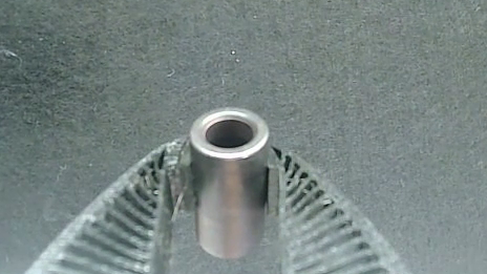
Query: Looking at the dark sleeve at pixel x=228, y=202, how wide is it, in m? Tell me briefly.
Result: That'd be about 0.019 m.
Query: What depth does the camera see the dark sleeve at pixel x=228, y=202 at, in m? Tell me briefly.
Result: Somewhere near 0.119 m.
